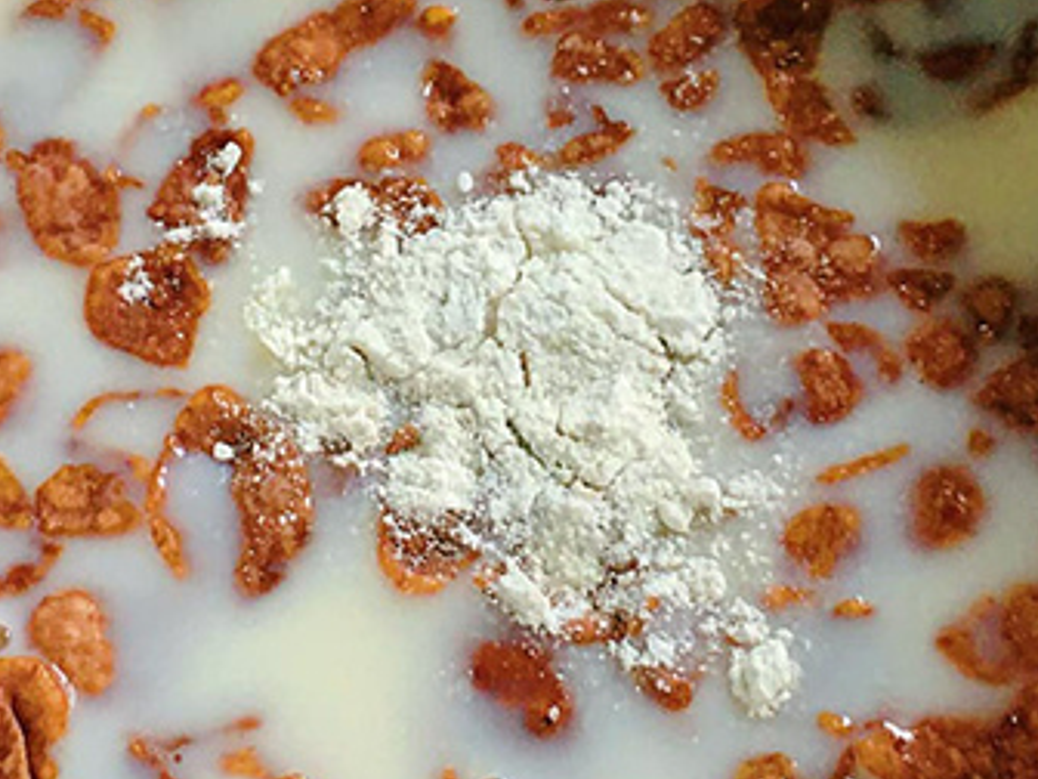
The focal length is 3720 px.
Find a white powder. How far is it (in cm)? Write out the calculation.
Pixel: (545, 409)
Opposite edges: (335, 199), (798, 663)
Apparent size = sqrt((798 - 335)^2 + (663 - 199)^2) = 655 px
Physical size ≈ 4.4 cm
Distance = focal length * physical size / apparent size = 3720 * 4.4 / 655 = 25.0 cm
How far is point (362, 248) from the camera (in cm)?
26.0
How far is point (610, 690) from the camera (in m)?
0.25
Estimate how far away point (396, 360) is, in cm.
25.3
